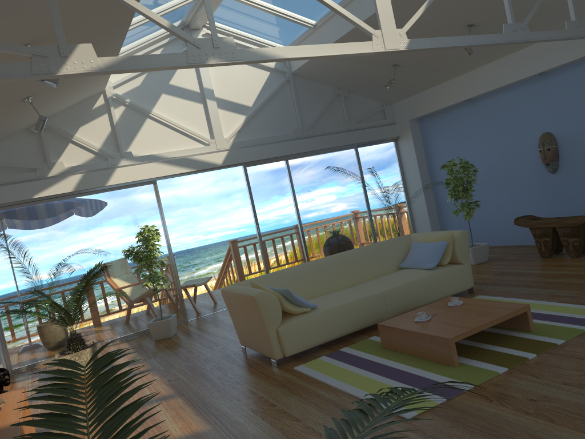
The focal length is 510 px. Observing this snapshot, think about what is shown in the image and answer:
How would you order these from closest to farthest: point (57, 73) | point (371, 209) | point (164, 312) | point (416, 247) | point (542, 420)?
point (542, 420) → point (57, 73) → point (416, 247) → point (164, 312) → point (371, 209)

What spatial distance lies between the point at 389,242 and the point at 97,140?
3.95 metres

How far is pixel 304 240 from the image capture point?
7823 millimetres

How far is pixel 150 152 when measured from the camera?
688 centimetres

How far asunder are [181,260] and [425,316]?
10457 millimetres

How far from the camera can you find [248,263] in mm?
9545

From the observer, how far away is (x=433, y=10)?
5.74m

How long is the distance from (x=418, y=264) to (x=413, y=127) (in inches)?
156

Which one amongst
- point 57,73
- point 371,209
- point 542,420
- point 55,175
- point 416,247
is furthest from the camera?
point 371,209

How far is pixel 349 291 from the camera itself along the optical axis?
4780 mm

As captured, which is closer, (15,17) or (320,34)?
(15,17)

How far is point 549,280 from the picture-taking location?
5002mm

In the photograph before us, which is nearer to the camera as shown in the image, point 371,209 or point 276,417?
point 276,417

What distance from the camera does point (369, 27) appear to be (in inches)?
145

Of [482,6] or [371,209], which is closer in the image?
[482,6]

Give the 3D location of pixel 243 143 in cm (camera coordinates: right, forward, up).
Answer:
(-72, 744, 112)

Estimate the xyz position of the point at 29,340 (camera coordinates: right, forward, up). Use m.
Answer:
(-3.18, 6.12, -1.47)

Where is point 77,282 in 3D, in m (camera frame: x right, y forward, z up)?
(-2.48, 5.85, -0.73)

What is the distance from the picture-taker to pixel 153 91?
6957 millimetres

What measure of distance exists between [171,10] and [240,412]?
4792mm

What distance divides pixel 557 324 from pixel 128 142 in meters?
5.44

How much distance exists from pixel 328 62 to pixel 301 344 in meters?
4.60

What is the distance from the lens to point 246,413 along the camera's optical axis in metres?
3.35
